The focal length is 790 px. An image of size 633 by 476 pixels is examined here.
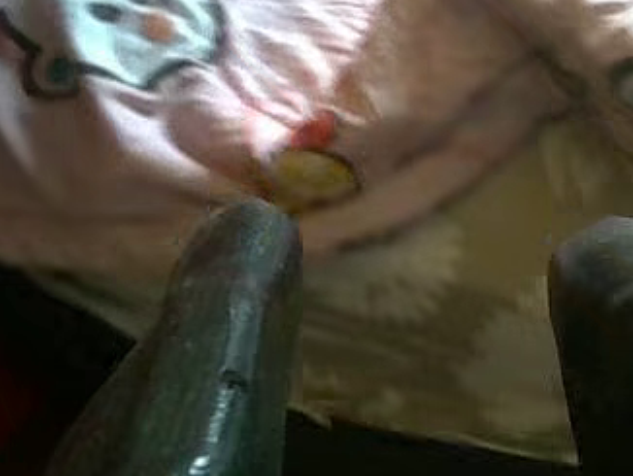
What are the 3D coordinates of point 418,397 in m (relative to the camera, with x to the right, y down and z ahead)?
(0.074, 0.115, 0.562)

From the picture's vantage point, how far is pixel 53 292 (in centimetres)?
66.9

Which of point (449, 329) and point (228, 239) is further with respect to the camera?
point (449, 329)

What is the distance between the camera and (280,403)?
0.081 m

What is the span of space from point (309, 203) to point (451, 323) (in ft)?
0.401

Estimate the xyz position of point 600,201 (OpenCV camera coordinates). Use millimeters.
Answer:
(178, -23, 477)

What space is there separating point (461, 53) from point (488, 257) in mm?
130

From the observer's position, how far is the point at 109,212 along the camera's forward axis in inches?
20.00

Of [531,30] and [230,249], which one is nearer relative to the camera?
[230,249]

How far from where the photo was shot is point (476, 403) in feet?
1.781

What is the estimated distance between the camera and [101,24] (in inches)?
21.33

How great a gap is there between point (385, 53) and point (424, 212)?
105mm

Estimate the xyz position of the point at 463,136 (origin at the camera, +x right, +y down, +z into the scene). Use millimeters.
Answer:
(91, -63, 479)

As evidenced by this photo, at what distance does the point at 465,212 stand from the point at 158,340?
430mm

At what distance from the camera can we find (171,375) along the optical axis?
0.214ft

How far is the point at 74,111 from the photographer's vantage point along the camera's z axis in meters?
0.514

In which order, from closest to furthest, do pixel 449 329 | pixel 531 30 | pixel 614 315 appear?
1. pixel 614 315
2. pixel 531 30
3. pixel 449 329

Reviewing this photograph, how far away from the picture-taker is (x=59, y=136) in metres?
0.517

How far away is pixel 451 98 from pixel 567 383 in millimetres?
401

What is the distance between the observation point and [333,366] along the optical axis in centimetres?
57.4

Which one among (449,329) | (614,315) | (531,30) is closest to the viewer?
(614,315)

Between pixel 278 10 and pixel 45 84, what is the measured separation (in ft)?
0.576
